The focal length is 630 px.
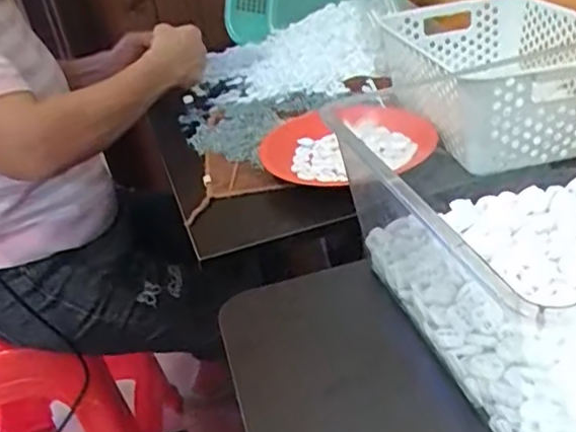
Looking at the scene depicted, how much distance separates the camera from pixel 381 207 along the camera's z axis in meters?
0.55

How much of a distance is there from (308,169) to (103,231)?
40.8 cm

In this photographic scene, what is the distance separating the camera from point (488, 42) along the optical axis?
900mm

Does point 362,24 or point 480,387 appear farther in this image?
point 362,24

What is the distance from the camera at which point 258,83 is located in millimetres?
1091

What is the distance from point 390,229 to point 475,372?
168mm

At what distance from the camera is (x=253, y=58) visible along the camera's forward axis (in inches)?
46.34

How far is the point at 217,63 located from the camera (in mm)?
1180

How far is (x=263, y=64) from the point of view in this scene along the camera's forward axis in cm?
114.1

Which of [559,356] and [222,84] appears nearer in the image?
[559,356]

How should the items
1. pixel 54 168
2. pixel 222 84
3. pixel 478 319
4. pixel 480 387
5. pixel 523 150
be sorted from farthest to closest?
pixel 222 84, pixel 54 168, pixel 523 150, pixel 478 319, pixel 480 387

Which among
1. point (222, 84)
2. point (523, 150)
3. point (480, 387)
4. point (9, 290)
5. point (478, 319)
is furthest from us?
point (222, 84)

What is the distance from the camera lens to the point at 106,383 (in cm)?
105.2

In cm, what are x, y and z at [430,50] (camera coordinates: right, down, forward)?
(20.4, -23.7, 89.6)

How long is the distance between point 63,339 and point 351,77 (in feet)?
1.90

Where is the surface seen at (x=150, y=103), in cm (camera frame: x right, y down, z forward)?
(-18.5, -15.1, 86.4)

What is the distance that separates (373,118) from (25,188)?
465mm

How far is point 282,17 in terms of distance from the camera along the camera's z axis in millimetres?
1530

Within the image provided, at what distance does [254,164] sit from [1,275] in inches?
14.17

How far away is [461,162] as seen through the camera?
678mm

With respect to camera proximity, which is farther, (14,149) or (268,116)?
(268,116)

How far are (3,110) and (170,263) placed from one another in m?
0.39

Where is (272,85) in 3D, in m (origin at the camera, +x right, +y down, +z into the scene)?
(-0.026, -0.219, 1.067)
